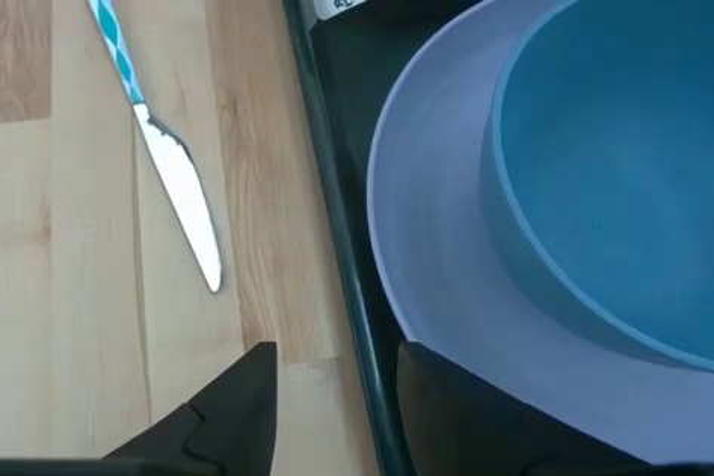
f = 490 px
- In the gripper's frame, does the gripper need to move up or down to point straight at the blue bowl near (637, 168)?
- It's up in the gripper's frame.
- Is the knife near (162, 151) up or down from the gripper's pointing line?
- Move the gripper up.
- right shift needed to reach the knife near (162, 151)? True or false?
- false
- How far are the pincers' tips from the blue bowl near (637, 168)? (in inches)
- 8.5 in away.
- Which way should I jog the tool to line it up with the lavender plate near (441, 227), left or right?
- I'm going with right.
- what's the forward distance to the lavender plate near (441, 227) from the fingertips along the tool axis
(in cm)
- About 13.2 cm along the axis.
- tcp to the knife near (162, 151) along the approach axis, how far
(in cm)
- About 16.6 cm along the axis.
